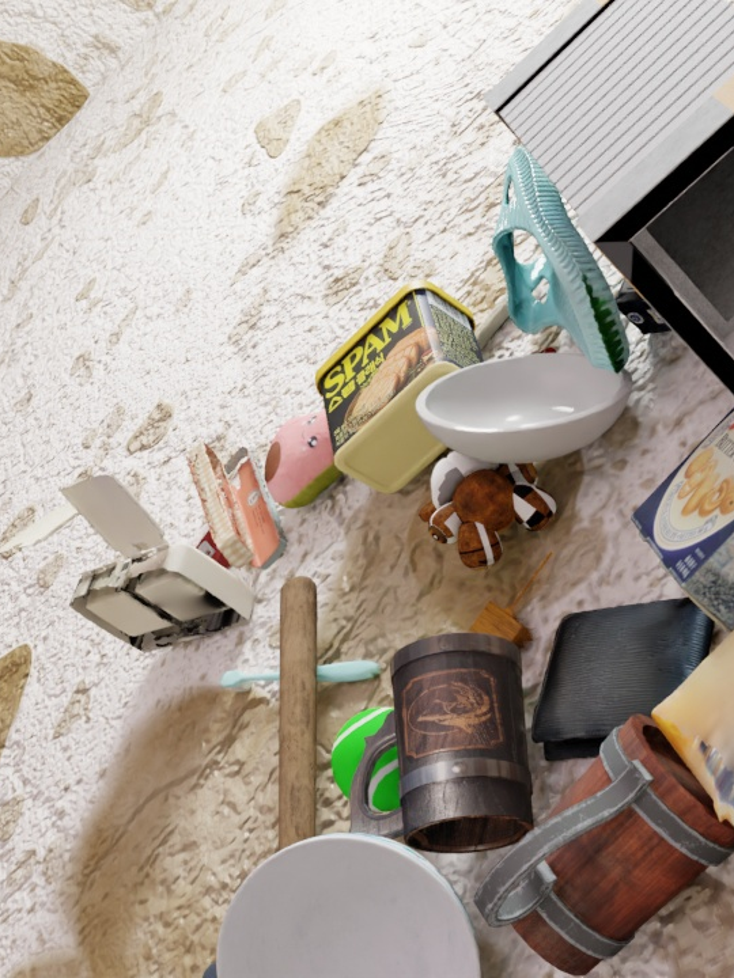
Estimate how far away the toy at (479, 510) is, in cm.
88.1
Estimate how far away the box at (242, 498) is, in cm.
113.5
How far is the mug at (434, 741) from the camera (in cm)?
73.4
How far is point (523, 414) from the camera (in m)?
0.84
